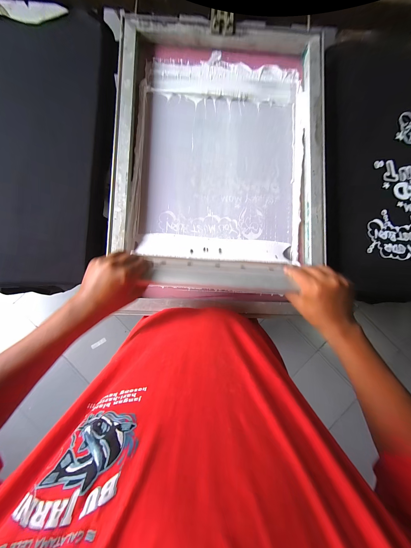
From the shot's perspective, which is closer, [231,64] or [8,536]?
[8,536]

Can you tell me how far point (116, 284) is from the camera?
0.294 metres

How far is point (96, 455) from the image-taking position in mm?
163

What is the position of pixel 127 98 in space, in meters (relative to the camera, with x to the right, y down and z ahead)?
(-0.169, -0.383, 0.451)

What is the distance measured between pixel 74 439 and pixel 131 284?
0.187 metres

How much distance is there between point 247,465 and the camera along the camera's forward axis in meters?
0.162

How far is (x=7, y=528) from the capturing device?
131mm

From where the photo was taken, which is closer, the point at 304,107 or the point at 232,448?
the point at 232,448

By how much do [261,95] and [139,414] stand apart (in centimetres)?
65.8

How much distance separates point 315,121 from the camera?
0.463 m

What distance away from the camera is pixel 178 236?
461mm

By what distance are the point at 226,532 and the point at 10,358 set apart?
30.5 centimetres

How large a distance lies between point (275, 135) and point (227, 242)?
288 millimetres

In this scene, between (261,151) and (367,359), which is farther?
(261,151)

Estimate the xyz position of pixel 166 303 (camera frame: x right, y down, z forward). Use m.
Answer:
(-0.081, 0.062, 0.428)

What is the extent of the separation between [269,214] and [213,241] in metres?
0.146

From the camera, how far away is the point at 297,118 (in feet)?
1.616

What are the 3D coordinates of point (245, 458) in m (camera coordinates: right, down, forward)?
(0.032, 0.149, 0.166)

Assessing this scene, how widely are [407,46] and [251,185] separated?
0.597 m

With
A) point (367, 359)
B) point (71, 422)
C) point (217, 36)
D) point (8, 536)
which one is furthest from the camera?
point (217, 36)

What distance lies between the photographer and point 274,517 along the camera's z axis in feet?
0.451

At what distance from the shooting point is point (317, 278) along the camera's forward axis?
0.303m

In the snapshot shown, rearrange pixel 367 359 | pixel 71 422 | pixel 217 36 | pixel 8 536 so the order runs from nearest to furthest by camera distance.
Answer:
pixel 8 536, pixel 71 422, pixel 367 359, pixel 217 36
